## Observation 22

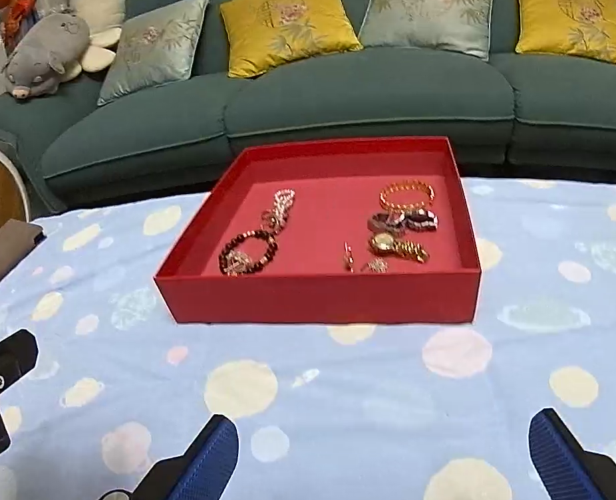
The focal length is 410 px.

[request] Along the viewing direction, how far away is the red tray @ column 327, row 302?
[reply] Around 284 mm.
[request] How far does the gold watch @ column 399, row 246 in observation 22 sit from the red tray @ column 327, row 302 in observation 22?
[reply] They're about 95 mm apart.
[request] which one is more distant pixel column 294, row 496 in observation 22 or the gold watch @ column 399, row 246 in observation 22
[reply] The gold watch @ column 399, row 246 in observation 22 is farther.
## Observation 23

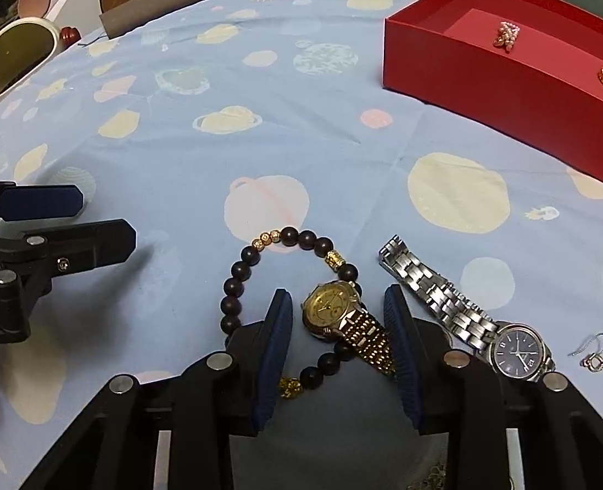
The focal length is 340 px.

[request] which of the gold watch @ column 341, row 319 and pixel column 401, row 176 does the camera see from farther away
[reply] Pixel column 401, row 176 lies farther out.
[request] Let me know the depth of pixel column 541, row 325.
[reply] Somewhere near 109 mm.
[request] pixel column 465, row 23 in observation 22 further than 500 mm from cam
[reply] yes
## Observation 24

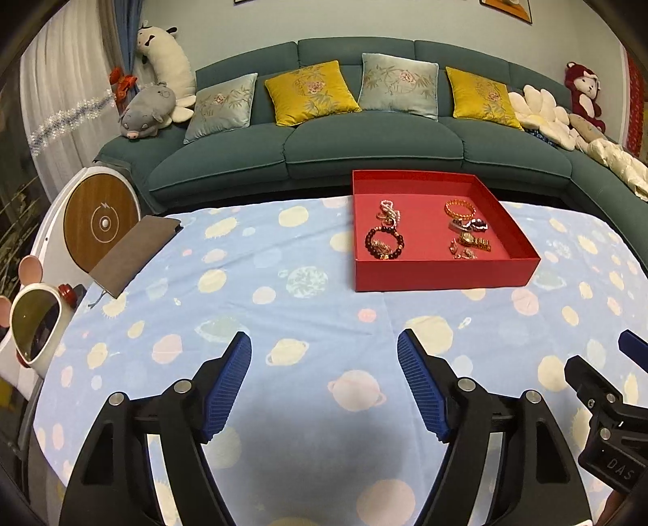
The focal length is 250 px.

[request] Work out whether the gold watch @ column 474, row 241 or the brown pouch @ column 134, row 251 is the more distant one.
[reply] It would be the brown pouch.
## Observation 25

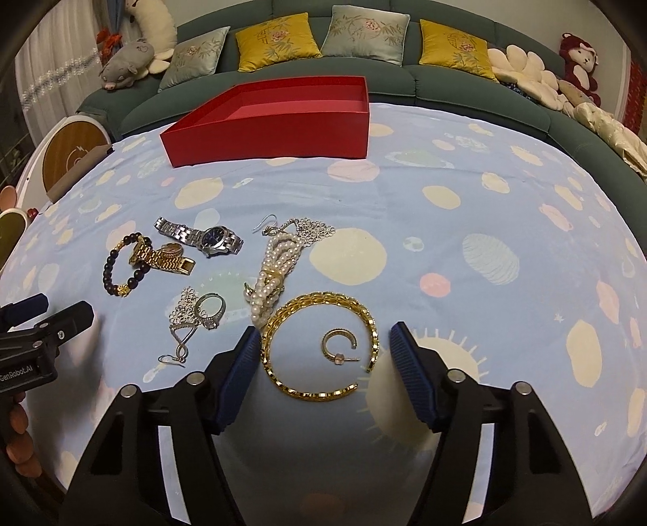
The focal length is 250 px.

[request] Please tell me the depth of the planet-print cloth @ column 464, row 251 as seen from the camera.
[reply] Around 152 mm.
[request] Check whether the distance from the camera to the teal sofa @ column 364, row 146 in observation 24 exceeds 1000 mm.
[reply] no
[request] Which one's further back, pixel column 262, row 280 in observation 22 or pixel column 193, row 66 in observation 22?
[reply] It would be pixel column 193, row 66 in observation 22.
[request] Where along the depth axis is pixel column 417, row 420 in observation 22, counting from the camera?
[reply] Close to 220 mm.
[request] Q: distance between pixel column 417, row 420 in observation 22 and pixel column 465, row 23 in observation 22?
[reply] Roughly 1229 mm in a straight line.
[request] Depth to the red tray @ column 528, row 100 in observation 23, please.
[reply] Estimated at 139 mm.
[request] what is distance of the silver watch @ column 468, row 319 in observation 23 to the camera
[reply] Roughly 116 mm from the viewpoint.
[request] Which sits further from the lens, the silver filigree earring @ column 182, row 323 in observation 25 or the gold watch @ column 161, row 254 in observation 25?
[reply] The gold watch is further.
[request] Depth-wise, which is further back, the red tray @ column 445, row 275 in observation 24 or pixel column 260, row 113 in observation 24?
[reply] pixel column 260, row 113 in observation 24
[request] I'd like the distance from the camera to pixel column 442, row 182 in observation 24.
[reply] It's roughly 409 mm from the lens.
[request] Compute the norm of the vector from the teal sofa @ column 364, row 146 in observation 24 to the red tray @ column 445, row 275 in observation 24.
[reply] Looks like 733 mm.
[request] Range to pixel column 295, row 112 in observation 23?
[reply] Close to 197 mm.
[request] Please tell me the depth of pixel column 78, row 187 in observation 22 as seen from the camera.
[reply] Depth: 1162 mm.
